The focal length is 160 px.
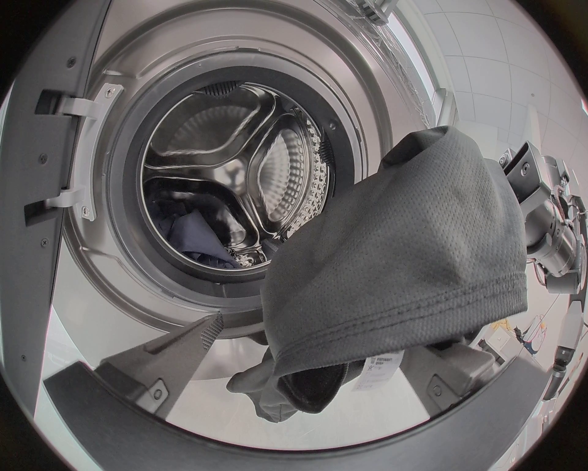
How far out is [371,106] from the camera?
173 mm

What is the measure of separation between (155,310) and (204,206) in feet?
1.011

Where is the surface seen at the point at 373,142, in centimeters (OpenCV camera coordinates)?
(12.1, -14.0, 20.5)

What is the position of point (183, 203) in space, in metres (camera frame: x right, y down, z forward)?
(-0.297, -0.085, 0.371)

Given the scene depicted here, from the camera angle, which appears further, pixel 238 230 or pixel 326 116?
pixel 238 230

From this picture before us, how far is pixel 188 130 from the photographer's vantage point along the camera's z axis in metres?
0.299

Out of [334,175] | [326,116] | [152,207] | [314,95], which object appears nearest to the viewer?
[314,95]

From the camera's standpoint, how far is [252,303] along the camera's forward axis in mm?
229

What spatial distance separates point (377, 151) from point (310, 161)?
27.8 centimetres

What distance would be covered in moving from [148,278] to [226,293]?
111 millimetres

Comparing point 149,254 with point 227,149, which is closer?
point 149,254

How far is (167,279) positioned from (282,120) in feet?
1.508

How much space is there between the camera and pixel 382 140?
0.209m

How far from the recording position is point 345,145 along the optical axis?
7.56 inches

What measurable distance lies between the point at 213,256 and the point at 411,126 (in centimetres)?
44.1

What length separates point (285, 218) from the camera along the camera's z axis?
1.761 ft

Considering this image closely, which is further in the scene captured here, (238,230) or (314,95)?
(238,230)

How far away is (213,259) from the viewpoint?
0.930ft

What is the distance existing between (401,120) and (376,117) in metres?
0.061

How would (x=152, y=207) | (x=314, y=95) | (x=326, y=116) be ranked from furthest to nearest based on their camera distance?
(x=152, y=207)
(x=326, y=116)
(x=314, y=95)

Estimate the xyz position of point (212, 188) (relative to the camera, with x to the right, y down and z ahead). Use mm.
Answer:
(-215, -123, 384)

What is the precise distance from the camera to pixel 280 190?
0.491 metres

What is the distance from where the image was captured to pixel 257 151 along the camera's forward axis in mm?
385
